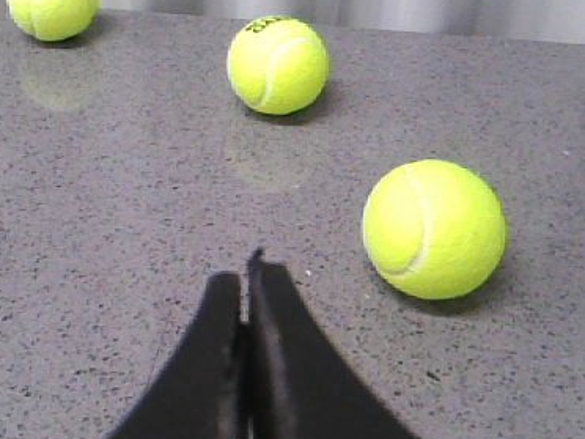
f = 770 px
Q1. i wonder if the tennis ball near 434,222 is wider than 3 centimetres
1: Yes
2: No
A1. 1

